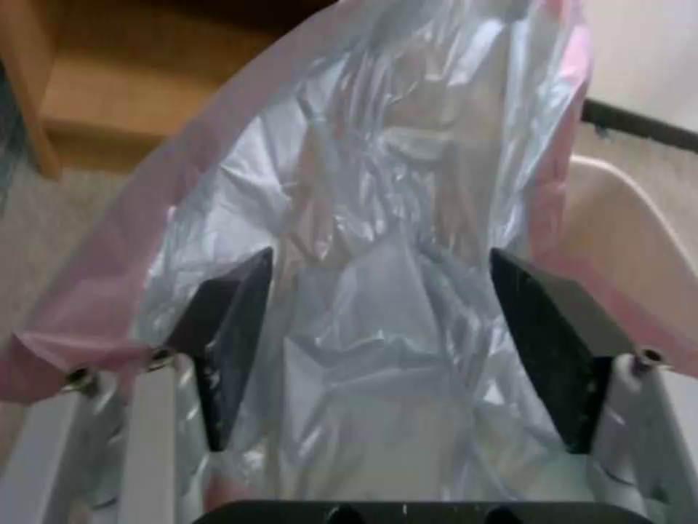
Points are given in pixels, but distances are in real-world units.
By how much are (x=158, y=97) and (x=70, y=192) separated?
13.1cm

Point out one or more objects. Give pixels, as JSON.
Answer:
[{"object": "crinkled bag", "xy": [378, 219]}]

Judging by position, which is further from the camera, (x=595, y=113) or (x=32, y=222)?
(x=595, y=113)

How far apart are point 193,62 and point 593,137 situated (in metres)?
1.062

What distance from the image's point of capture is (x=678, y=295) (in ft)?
0.818

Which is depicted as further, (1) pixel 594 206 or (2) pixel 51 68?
(2) pixel 51 68

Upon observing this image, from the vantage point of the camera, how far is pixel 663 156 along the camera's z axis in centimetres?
113.9

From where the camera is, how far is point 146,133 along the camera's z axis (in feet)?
1.327

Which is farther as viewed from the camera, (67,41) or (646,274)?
(67,41)

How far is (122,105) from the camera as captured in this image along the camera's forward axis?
40.7 centimetres

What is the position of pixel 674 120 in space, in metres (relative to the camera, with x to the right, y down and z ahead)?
(1.030, -0.338, 1.122)

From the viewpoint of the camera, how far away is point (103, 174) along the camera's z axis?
0.438 metres

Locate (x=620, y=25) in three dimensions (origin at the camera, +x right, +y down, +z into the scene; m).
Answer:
(0.651, -0.426, 0.850)

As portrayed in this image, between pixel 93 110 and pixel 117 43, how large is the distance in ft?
0.314

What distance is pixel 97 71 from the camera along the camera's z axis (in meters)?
0.414

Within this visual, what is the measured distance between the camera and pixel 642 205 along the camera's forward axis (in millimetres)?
262

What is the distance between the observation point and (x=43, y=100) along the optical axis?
37.4cm

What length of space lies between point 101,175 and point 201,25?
21.2 cm
